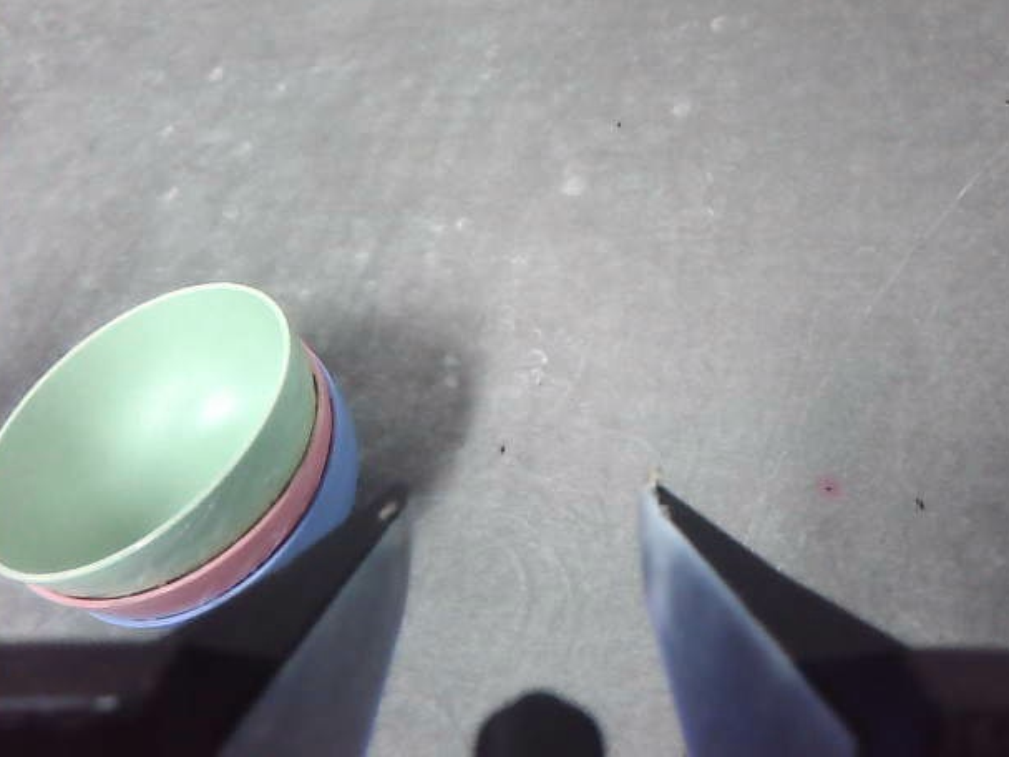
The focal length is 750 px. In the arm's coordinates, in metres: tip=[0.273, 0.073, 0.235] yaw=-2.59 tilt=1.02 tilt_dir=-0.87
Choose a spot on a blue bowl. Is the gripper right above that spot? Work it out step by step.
Blue bowl: pixel (336, 495)
Going straight down, the gripper lands at: (640, 732)
Gap right in the image ~ -0.124 m
Gap up in the image ~ 0.089 m
Image right, in the arm's axes = (cos(yaw), sin(yaw)) = (cos(-2.59), sin(-2.59)) = (-0.852, -0.524)
Image up, in the arm's axes = (-sin(yaw), cos(yaw)) = (0.524, -0.852)
Move = gap right * image right + gap up * image up = -0.124 * (-0.852, -0.524) + 0.089 * (0.524, -0.852) = (0.152, -0.011) m
New position = tip + move = (0.273, 0.073) + (0.152, -0.011) = (0.425, 0.062) m
Length of the move = sqrt(0.152**2 + (-0.011)**2) = 0.152 m
Lined up (within 0.02 m)? 0.152 >= 0.02, so no
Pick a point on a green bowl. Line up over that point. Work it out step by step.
Green bowl: pixel (158, 440)
Going straight down, the gripper lands at: (640, 732)
Gap right in the image ~ -0.236 m
Gap up in the image ~ 0.136 m
Image right, in the arm's axes = (cos(yaw), sin(yaw)) = (cos(-2.59), sin(-2.59)) = (-0.852, -0.524)
Image up, in the arm's axes = (-sin(yaw), cos(yaw)) = (0.524, -0.852)
Move = gap right * image right + gap up * image up = -0.236 * (-0.852, -0.524) + 0.136 * (0.524, -0.852) = (0.272, 0.008) m
New position = tip + move = (0.273, 0.073) + (0.272, 0.008) = (0.545, 0.081) m
Length of the move = sqrt(0.272**2 + 0.008**2) = 0.272 m
Lined up before moving (within 0.02 m)? 0.272 >= 0.02, so no
